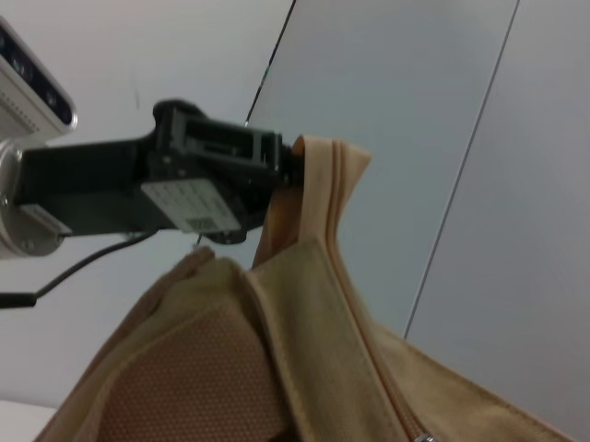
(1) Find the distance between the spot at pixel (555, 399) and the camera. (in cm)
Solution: around 44.3 cm
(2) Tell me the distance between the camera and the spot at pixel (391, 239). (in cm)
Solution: around 59.3 cm
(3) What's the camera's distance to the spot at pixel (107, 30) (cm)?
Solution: around 75.1 cm
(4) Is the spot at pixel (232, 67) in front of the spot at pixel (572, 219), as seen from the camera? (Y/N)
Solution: N
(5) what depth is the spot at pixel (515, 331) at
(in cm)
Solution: around 47.9 cm
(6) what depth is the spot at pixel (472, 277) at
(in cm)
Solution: around 52.1 cm
